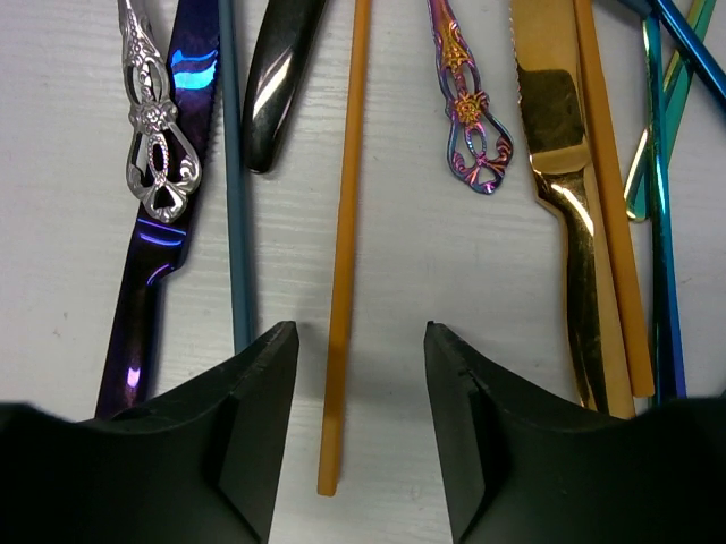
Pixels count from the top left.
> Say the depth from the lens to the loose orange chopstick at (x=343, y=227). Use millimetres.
about 146 millimetres
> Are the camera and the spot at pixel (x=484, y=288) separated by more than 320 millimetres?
no
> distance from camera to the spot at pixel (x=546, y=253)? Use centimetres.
about 14.4 centimetres
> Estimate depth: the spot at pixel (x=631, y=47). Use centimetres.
about 13.2 centimetres
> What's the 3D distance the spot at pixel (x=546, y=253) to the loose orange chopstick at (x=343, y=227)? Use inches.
about 2.6 inches
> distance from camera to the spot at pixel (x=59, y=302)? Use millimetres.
about 161 millimetres
